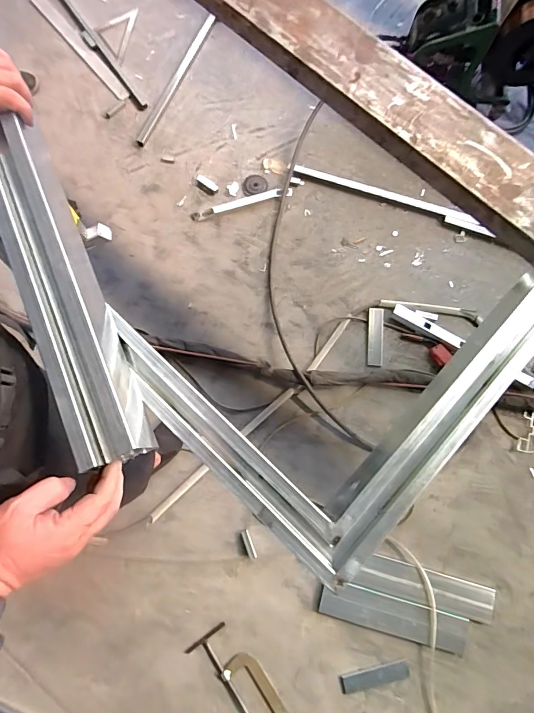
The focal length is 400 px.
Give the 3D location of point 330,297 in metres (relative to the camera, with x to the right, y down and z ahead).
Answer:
(0.223, -0.205, 1.400)

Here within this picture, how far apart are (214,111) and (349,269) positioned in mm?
784

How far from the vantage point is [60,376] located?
0.457m

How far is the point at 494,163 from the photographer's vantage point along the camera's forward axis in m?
0.733

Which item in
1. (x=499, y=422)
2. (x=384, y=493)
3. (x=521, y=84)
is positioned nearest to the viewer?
(x=384, y=493)

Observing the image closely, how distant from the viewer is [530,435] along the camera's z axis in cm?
132.7

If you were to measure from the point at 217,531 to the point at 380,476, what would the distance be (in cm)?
87.2

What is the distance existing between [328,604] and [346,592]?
0.068m

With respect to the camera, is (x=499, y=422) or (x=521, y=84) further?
(x=521, y=84)

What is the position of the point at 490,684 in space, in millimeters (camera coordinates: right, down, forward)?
(645, 949, 1163)

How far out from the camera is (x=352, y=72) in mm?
765

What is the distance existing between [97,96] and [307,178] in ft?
2.743

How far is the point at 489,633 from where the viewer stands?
1.207 metres

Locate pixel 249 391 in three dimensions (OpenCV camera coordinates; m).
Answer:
(-0.058, 0.115, 1.319)

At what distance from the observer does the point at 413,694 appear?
1.171m

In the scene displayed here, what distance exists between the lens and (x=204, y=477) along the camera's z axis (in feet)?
4.157

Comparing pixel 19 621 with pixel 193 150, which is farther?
pixel 193 150

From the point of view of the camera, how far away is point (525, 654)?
46.57 inches

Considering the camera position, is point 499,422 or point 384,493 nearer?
point 384,493

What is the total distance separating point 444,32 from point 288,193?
2.283 ft

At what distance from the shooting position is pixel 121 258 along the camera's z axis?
1.388 meters

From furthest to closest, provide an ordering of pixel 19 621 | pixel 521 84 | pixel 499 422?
pixel 521 84 > pixel 499 422 > pixel 19 621

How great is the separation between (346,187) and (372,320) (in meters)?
0.501
